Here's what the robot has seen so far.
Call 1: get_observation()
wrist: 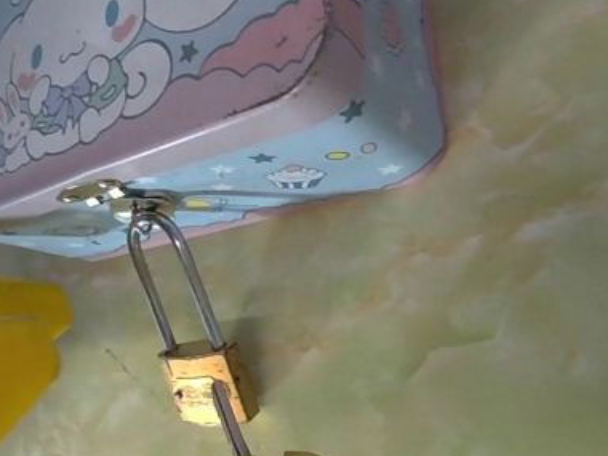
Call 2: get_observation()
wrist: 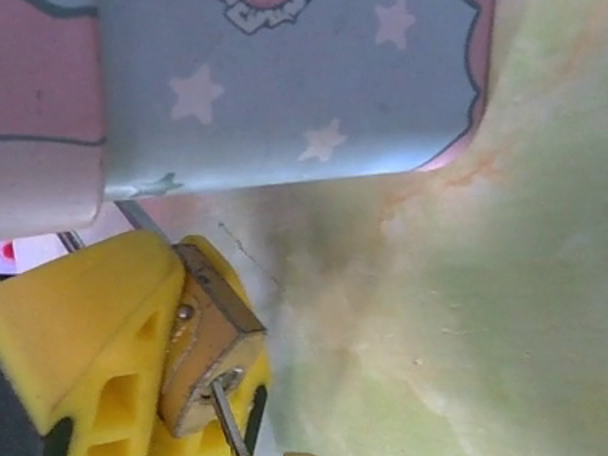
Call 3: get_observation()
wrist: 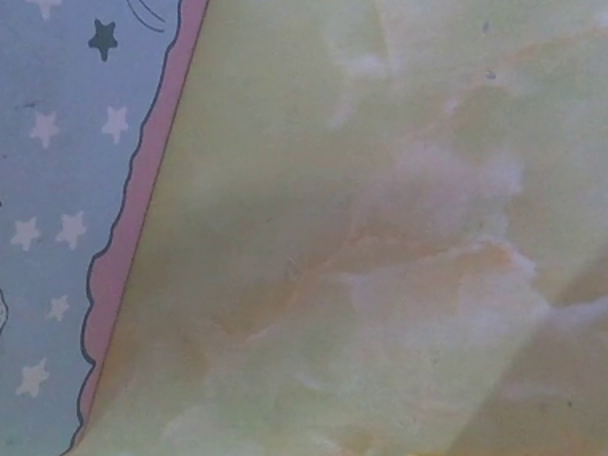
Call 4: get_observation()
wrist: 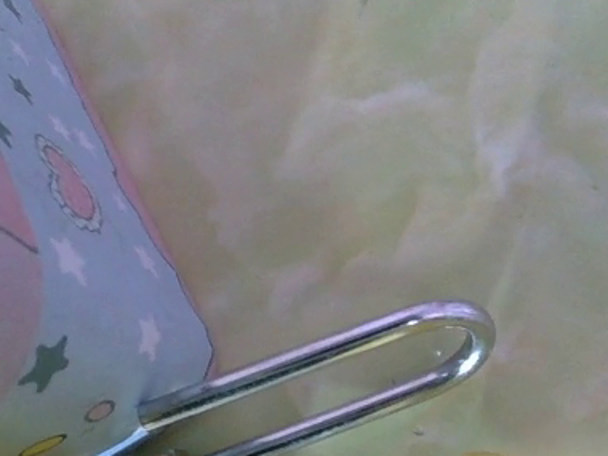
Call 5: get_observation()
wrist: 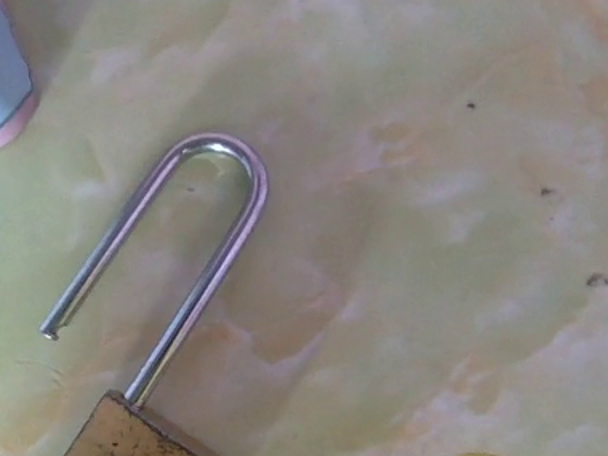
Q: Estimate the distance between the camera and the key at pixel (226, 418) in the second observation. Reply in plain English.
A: Around 0.119 m.
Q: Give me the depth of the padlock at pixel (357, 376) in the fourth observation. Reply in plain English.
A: 0.108 m from the camera.
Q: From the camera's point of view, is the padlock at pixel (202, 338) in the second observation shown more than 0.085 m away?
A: yes
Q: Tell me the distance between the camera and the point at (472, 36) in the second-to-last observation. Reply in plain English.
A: Somewhere near 0.123 m.
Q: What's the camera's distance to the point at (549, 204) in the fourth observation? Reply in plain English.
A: Close to 0.111 m.
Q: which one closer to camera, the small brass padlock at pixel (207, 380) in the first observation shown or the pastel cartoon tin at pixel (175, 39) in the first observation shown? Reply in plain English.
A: Should be the pastel cartoon tin.
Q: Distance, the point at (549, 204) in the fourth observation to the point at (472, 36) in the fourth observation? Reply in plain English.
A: Straight line: 0.037 m.
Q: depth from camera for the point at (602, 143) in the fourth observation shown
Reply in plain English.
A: Approximately 0.112 m.
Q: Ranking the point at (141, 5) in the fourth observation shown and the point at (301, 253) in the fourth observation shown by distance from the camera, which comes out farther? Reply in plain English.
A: The point at (141, 5) in the fourth observation shown lies farther out.
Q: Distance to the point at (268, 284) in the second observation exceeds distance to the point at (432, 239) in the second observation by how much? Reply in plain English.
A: The point at (268, 284) in the second observation is 0.054 m farther back.
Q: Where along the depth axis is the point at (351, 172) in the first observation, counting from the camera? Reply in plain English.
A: Estimated at 0.180 m.
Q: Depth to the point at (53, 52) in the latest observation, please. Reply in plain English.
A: Approximately 0.134 m.
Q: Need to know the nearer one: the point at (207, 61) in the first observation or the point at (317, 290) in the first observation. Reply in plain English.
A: Looks like the point at (207, 61) in the first observation.
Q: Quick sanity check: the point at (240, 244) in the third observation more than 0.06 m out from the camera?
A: yes
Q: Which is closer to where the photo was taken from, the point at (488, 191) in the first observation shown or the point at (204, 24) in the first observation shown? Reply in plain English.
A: It looks like the point at (204, 24) in the first observation shown is nearer.
